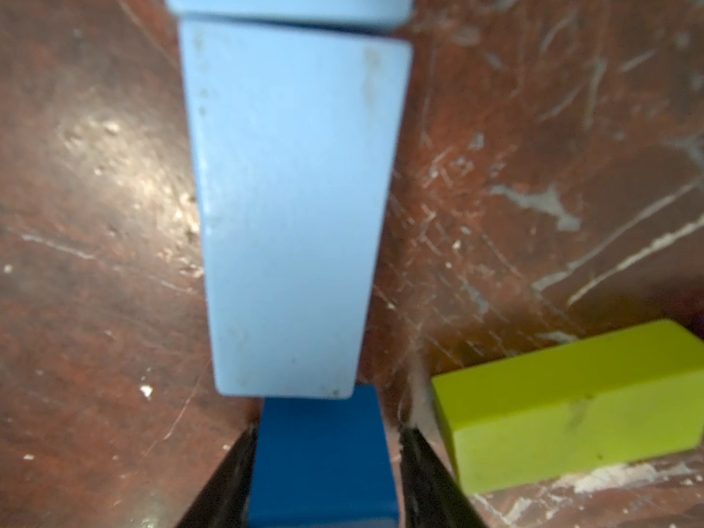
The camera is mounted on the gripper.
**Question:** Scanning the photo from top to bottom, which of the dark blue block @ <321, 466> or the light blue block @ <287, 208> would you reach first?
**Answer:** the light blue block

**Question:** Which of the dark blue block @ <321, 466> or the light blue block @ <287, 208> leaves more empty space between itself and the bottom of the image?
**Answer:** the light blue block

